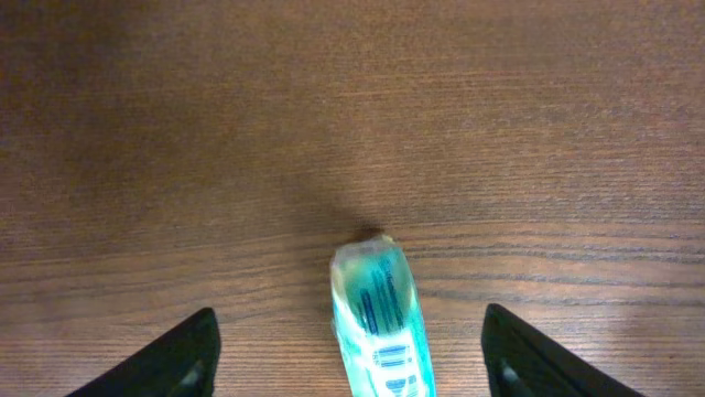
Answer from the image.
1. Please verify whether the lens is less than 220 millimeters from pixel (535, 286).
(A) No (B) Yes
B
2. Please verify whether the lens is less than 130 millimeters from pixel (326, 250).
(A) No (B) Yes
A
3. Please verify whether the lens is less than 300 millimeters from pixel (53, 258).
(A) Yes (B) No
A
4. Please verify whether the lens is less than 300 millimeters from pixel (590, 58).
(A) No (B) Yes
B
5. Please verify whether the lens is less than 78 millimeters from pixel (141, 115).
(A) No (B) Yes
A
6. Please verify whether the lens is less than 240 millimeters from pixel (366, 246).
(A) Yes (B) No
A
